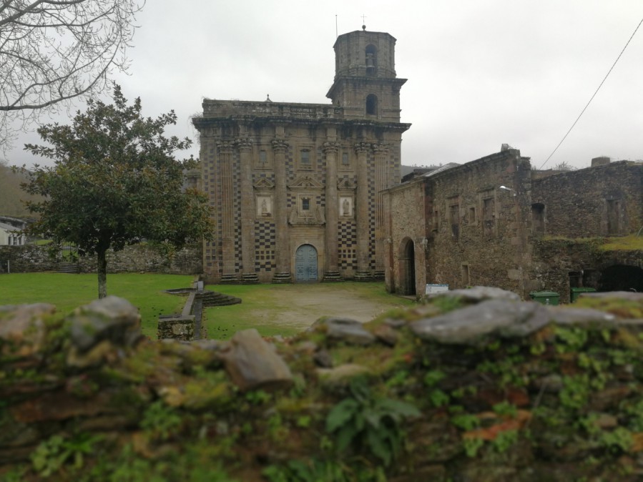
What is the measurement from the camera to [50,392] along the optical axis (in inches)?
103

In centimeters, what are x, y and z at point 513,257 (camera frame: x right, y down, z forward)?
(691, 58, 1427)

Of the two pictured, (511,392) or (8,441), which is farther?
(511,392)

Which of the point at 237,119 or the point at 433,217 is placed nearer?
the point at 433,217

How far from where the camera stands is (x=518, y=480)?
3029 millimetres

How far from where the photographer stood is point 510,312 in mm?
3078

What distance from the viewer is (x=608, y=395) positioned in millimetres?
3147

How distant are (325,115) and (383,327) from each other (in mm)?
28168

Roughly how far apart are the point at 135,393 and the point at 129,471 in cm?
46

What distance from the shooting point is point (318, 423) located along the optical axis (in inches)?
111

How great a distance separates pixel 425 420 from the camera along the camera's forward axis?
9.66 feet

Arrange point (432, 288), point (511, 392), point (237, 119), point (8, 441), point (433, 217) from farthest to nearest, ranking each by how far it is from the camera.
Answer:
point (237, 119)
point (433, 217)
point (432, 288)
point (511, 392)
point (8, 441)

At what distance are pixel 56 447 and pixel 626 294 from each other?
4779 mm

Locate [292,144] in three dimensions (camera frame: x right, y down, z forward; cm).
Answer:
(-217, -717, 2923)

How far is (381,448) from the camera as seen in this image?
2.72 meters

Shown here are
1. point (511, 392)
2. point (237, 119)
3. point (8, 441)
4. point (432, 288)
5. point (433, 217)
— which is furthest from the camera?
point (237, 119)

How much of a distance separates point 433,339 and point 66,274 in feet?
103

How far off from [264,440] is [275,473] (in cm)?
22

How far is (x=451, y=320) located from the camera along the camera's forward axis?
120 inches

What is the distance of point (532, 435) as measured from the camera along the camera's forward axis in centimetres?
307

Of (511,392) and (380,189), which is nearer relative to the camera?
(511,392)

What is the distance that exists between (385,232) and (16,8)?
18685 millimetres

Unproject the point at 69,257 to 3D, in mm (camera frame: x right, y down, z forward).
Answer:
(-8211, 520, 12851)
